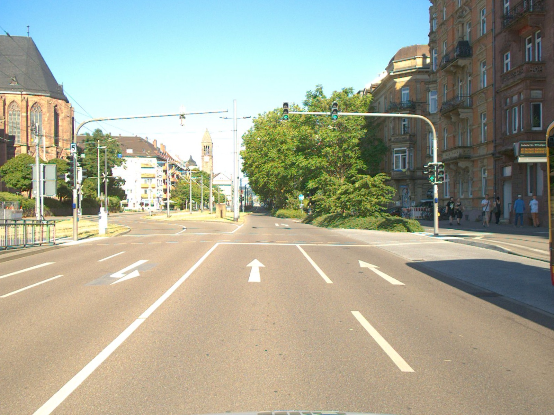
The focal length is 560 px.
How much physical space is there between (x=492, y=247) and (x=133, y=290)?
12.4 m

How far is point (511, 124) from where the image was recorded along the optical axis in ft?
108

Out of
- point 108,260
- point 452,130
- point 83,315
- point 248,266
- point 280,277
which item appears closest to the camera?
point 83,315

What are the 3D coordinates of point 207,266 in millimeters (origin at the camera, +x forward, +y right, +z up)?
(13784, -1718, -1378)

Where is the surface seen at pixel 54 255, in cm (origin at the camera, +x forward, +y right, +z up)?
(1801, -719, -149)

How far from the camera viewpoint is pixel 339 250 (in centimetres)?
1871

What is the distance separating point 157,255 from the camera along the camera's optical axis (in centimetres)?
1709

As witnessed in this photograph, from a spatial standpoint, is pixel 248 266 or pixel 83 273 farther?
pixel 248 266

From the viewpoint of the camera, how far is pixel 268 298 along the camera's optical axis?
9231 mm

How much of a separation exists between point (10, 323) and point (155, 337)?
2429mm

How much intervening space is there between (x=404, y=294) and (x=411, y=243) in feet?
37.3

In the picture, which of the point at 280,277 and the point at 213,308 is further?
the point at 280,277

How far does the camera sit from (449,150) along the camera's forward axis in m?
44.0

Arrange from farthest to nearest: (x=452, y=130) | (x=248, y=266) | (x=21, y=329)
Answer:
(x=452, y=130)
(x=248, y=266)
(x=21, y=329)

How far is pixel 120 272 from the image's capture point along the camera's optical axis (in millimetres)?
12970

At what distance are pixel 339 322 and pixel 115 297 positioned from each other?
4.11 m

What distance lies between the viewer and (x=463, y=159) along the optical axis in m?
41.8

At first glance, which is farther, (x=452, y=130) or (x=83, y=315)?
(x=452, y=130)

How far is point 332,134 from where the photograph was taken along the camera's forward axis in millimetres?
64717

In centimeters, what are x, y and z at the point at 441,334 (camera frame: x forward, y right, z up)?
(677, 199, -147)

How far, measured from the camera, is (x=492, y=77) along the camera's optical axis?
3811 centimetres

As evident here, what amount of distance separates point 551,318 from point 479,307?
3.35ft

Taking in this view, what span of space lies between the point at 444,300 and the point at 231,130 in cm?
3929
